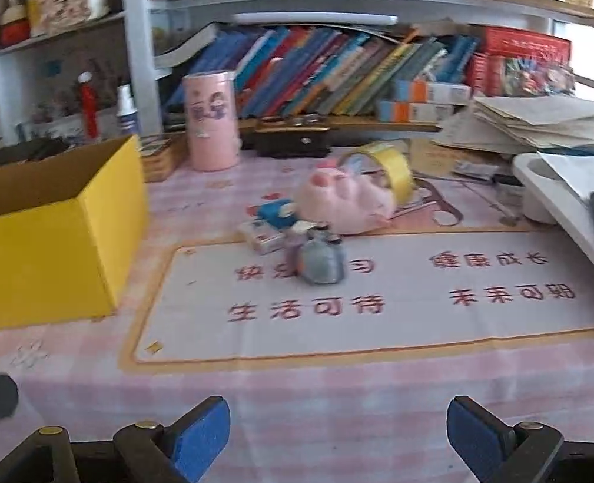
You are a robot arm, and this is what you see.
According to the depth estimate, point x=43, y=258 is 13.5 inches from the camera.
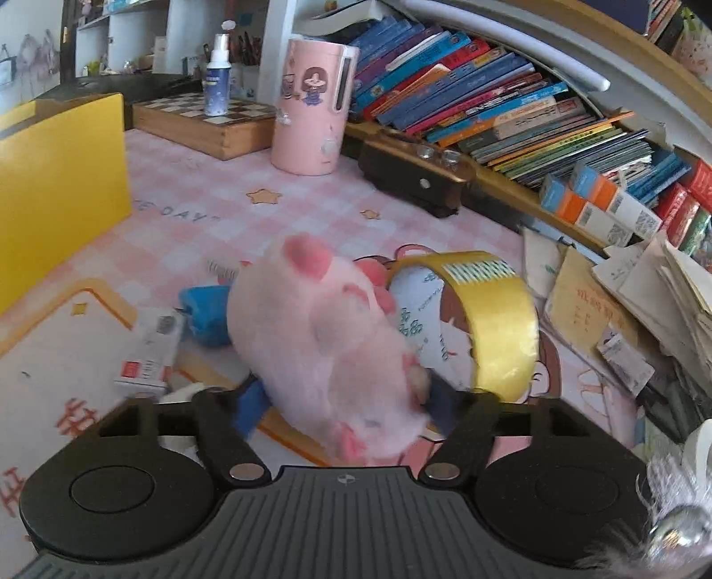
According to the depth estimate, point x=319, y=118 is 12.9 inches from the camera.
